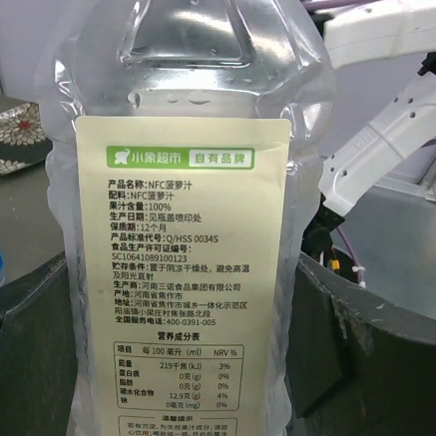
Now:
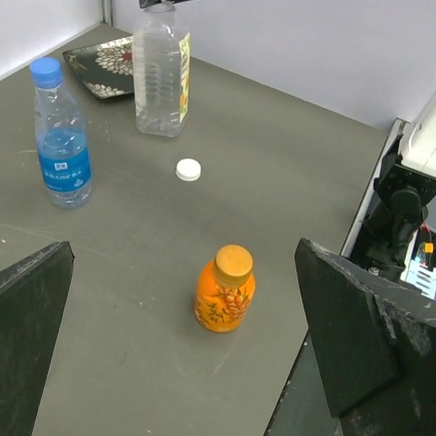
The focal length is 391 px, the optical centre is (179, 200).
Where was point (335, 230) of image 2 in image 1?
hidden
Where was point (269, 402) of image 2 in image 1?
out of view
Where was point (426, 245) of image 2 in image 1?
[333, 263]
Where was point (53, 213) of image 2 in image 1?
out of view
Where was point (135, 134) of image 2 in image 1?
[43, 206]
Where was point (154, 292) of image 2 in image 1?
hidden
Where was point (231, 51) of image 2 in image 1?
hidden
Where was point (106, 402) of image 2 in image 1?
out of view
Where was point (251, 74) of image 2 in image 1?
hidden
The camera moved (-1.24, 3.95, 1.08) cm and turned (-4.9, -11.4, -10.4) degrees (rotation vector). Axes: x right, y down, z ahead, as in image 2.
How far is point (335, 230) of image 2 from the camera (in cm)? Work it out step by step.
Match in image 1: hidden, so can't triangulate
Depth ~ 58.6 cm
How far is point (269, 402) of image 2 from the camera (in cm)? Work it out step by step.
Match in image 1: out of view, so can't triangulate
Depth ~ 42.3 cm
